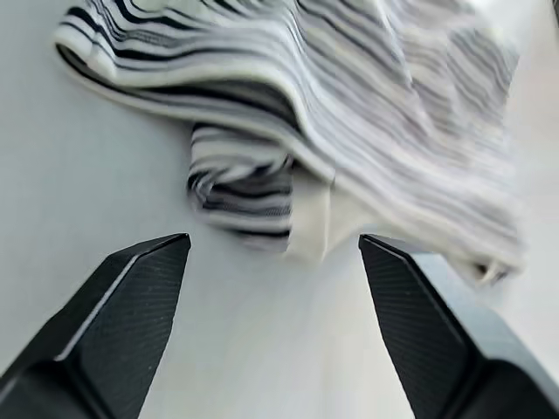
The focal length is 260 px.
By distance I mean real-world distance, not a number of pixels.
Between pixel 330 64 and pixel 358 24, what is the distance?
0.034 meters

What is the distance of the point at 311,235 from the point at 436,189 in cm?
10.3

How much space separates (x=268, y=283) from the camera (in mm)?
135

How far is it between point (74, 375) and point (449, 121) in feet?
0.828

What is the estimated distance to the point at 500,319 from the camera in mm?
55

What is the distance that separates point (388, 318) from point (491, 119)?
0.244 metres

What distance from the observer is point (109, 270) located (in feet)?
0.215

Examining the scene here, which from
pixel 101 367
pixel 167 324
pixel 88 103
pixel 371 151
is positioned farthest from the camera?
pixel 371 151

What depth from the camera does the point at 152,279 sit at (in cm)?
7.4

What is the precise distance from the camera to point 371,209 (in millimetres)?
152

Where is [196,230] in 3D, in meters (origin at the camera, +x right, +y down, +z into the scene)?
(-0.037, 0.003, 0.123)

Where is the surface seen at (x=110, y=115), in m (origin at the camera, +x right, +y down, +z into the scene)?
(-0.076, -0.050, 0.120)

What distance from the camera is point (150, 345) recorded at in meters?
0.075

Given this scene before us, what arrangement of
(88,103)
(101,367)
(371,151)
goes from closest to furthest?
(101,367) < (88,103) < (371,151)

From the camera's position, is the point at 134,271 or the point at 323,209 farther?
the point at 323,209

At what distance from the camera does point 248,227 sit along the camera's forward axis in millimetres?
125

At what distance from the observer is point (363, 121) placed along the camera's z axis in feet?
0.520

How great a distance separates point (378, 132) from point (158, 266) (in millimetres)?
147

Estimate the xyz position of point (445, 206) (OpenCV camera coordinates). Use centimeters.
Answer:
(11.3, -1.3, 17.8)

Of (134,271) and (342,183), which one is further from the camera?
(342,183)

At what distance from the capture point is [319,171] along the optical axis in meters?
0.129

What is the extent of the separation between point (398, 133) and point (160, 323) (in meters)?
0.172
